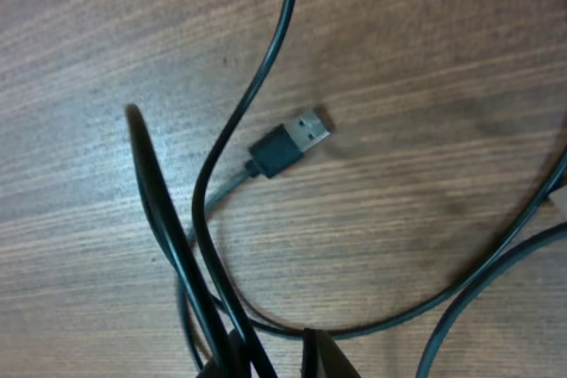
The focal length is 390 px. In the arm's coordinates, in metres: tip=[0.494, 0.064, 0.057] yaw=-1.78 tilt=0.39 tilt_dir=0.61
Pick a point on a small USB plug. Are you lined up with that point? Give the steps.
Small USB plug: at (280, 148)
Going straight down, the gripper lands at: (328, 264)
Gap right in the image: about -0.020 m
Gap up in the image: about 0.046 m
Image right, in the arm's axes = (cos(yaw), sin(yaw)) = (cos(-1.78), sin(-1.78)) = (-0.208, -0.978)
Image up, in the arm's axes = (-sin(yaw), cos(yaw)) = (0.978, -0.208)
Move = gap right * image right + gap up * image up = -0.020 * (-0.208, -0.978) + 0.046 * (0.978, -0.208) = (0.049, 0.010) m
Target = tip + move = (0.494, 0.064) + (0.049, 0.010) = (0.543, 0.074) m
Length of the move = sqrt(0.049^2 + 0.010^2) = 0.050 m
Lined up (within 0.02 m)? 0.050 >= 0.02, so no
